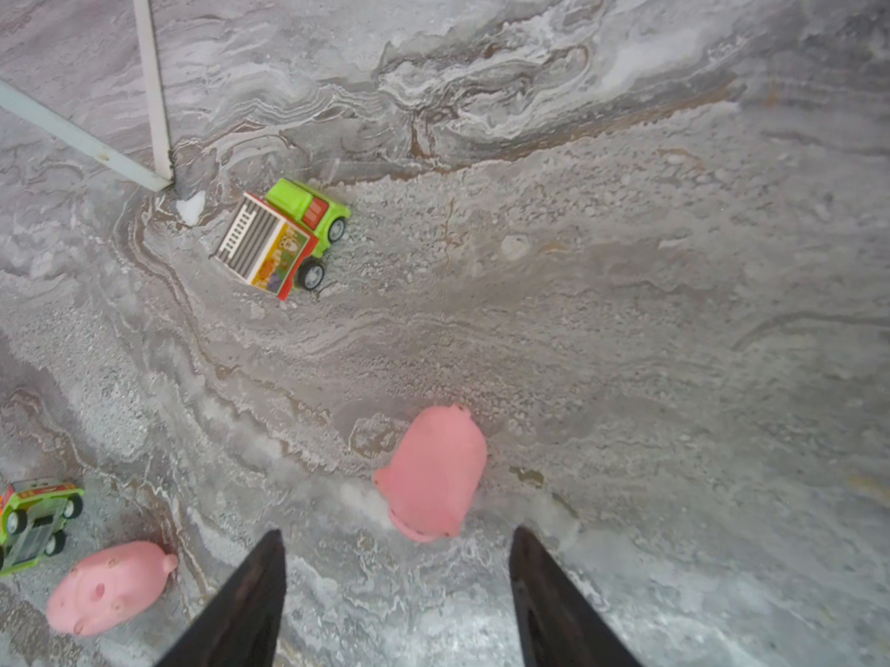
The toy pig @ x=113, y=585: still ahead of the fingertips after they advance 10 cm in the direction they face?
No
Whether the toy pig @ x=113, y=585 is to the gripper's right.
No
